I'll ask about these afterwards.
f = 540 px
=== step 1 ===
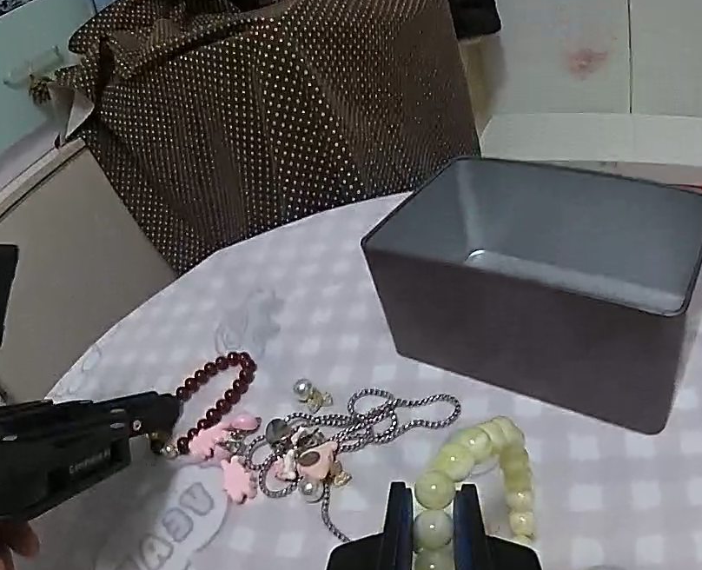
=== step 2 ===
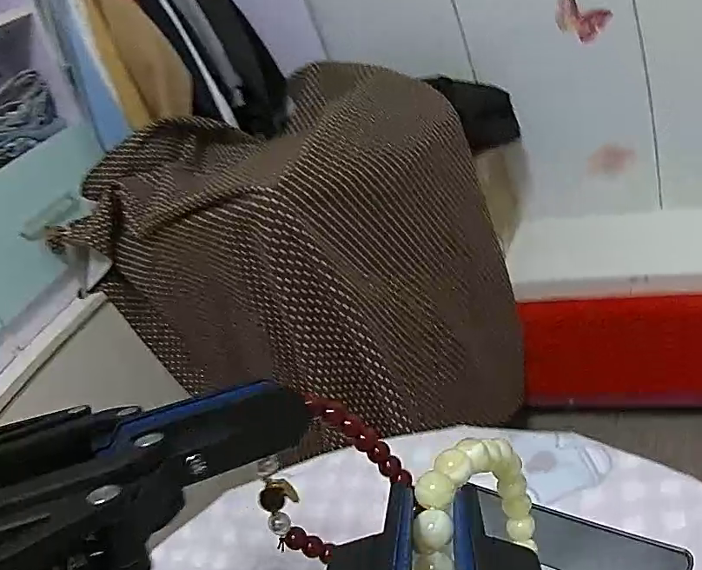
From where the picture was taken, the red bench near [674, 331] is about 92.5 centimeters away.
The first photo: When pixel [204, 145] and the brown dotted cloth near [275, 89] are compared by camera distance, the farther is pixel [204, 145].
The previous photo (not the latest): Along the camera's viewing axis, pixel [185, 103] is 75.5 centimeters out.
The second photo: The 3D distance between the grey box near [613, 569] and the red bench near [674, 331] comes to 87.8 centimeters.
